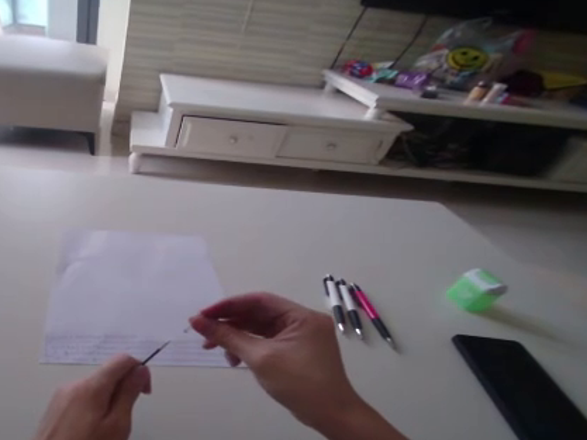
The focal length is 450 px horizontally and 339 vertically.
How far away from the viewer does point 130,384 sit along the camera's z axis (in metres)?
0.279

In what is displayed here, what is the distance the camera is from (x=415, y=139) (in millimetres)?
2299

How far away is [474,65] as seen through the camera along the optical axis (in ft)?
7.214

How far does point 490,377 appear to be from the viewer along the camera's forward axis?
1.791 feet

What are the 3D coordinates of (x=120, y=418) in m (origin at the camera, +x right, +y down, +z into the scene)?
(-0.105, 0.169, 0.251)

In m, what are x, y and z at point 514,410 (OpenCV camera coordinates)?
(0.205, 0.251, 0.507)

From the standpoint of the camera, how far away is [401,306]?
0.635 metres

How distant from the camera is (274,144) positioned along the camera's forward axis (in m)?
1.808

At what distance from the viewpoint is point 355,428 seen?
0.265 meters

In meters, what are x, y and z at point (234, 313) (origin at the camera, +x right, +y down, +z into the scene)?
(-0.040, 0.087, 0.313)

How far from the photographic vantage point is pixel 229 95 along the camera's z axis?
6.021 ft

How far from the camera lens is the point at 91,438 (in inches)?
9.04
